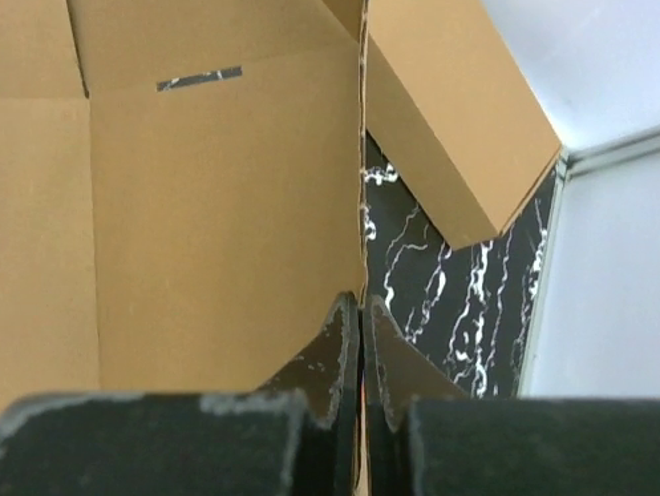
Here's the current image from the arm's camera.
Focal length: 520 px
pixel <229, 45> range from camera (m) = 0.23
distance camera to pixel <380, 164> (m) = 0.52
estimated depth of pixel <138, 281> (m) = 0.29
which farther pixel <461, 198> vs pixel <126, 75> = pixel <461, 198>
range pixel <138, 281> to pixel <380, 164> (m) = 0.29
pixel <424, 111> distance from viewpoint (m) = 0.47
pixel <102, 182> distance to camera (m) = 0.31
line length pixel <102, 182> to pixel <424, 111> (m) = 0.29
